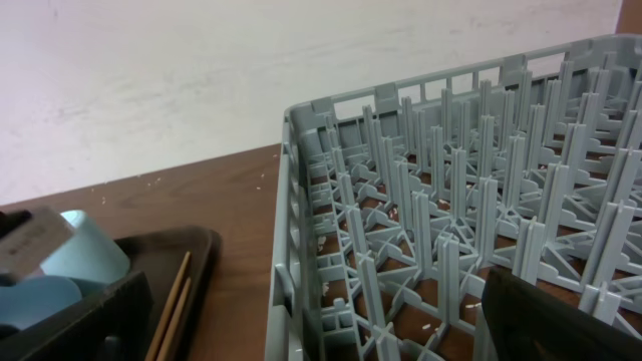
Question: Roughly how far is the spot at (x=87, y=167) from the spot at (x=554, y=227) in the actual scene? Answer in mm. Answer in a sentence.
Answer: Measured point to point, the spot at (x=87, y=167) and the spot at (x=554, y=227) are 734 millimeters apart.

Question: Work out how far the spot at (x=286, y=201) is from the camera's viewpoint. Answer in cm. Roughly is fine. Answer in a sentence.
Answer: The range from the camera to the spot at (x=286, y=201) is 26 centimeters.

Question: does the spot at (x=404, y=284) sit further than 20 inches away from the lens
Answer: nope

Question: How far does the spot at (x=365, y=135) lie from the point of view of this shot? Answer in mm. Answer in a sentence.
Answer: Looking through the camera, the spot at (x=365, y=135) is about 491 millimeters away.

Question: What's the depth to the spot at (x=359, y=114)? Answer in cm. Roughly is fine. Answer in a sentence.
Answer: From where the picture was taken, the spot at (x=359, y=114) is about 50 centimeters away.

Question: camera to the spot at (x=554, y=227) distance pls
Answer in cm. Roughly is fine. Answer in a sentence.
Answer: In camera coordinates, the spot at (x=554, y=227) has a depth of 27 centimeters.

